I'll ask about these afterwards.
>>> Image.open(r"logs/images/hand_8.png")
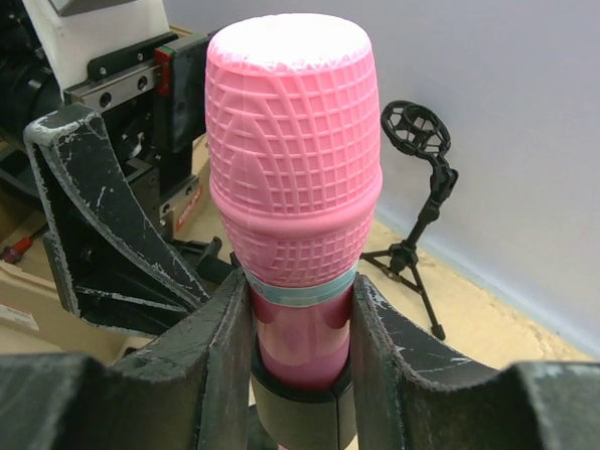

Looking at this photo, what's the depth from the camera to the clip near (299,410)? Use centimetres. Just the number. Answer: 15.0
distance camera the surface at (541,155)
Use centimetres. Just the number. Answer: 53.2
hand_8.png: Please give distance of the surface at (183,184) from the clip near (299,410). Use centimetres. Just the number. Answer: 14.6
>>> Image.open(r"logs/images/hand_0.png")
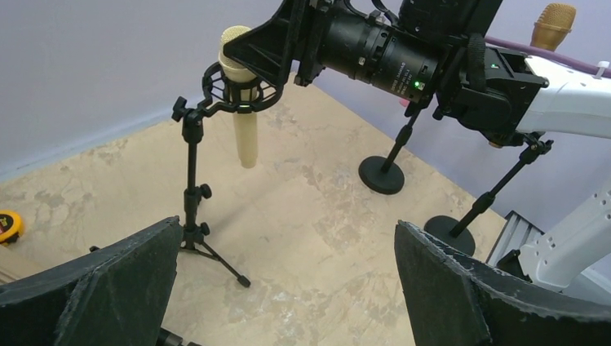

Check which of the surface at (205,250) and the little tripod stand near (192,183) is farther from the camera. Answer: surface at (205,250)
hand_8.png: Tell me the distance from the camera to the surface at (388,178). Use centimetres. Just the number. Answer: 68.9
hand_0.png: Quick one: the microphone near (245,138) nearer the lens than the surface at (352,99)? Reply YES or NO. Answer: YES
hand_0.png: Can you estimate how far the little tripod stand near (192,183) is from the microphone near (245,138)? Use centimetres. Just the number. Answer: 9.7
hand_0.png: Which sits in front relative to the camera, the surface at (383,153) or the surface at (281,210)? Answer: surface at (281,210)
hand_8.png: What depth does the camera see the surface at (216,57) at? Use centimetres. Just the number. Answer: 9.3
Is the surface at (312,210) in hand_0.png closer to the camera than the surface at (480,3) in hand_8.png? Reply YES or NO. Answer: NO
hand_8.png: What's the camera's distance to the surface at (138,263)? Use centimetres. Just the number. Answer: 16.2
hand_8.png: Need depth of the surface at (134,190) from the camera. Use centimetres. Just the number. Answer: 19.4
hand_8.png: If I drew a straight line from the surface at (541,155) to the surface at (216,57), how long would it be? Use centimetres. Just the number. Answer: 54.2
